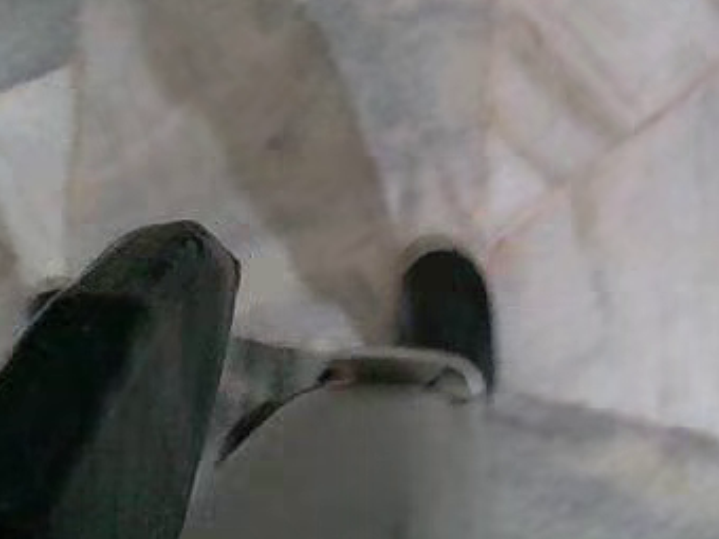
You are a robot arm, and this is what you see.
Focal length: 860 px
Relative to the camera, pixel [130, 271] sits at a depth of 8.3 cm.
The range from the camera to pixel [335, 102] is 63.5 cm.
Relative to the camera, pixel [402, 383] sits at a depth of 27.1 cm.
The distance from the camera to pixel [396, 157] is 63.0 cm.
